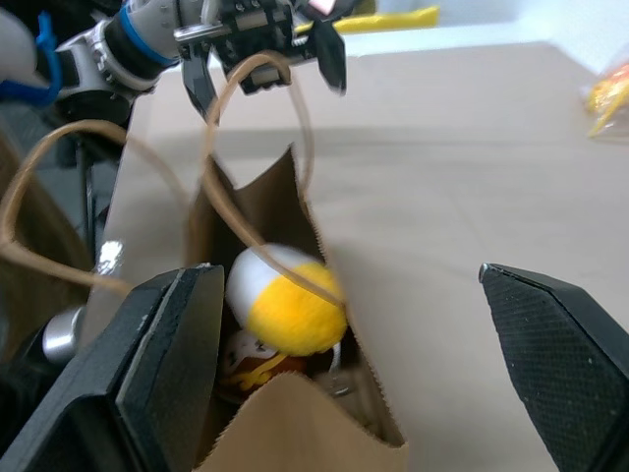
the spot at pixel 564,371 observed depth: 0.07 m
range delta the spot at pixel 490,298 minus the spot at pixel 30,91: -0.22 m
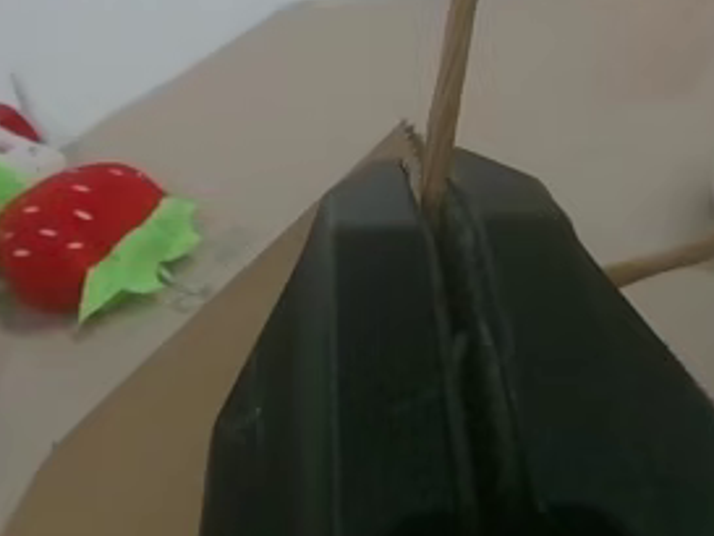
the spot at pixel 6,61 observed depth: 0.65 m
